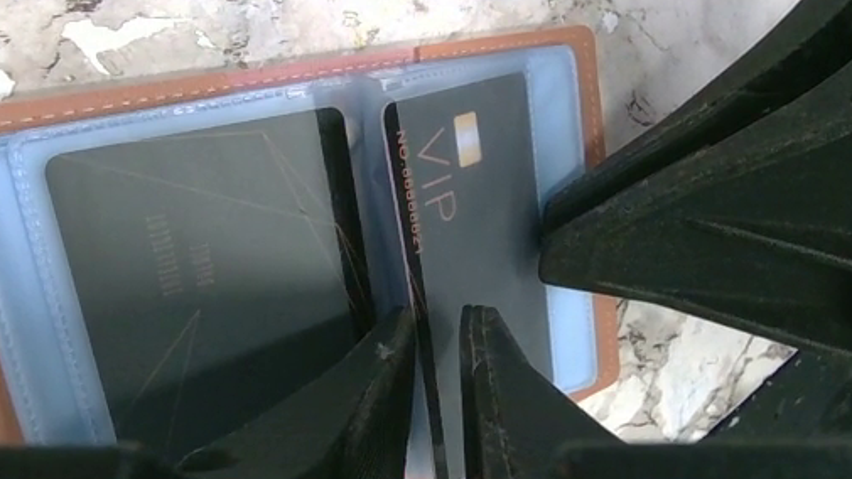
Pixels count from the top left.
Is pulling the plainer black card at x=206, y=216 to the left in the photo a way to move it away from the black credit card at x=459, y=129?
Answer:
yes
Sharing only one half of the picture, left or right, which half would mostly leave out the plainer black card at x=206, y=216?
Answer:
right
